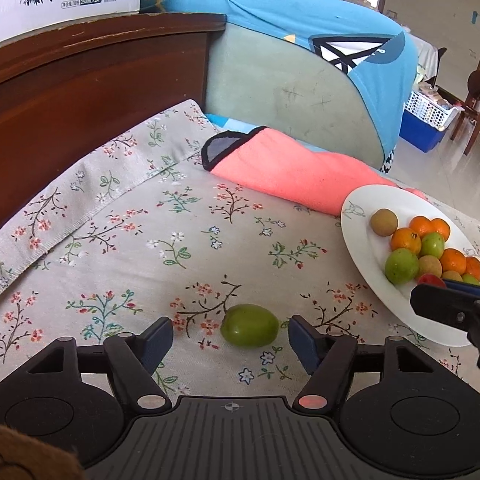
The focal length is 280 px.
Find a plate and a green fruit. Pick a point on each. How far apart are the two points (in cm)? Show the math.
Plate: at (358, 236), depth: about 23.2 cm
Green fruit: at (249, 325), depth: about 15.8 cm
Difference in the image plane: about 11.9 cm
Depth difference = 23.2 - 15.8 = 7.4 cm
Total distance = sqrt(difference in the image plane^2 + depth difference^2) = sqrt(11.9^2 + 7.4^2) = 14.0 cm
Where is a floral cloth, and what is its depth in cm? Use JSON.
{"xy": [159, 236], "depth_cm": 22.6}
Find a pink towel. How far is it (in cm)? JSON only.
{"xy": [292, 174], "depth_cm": 27.5}
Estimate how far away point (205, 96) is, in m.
0.42
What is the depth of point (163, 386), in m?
0.15
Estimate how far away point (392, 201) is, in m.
0.28
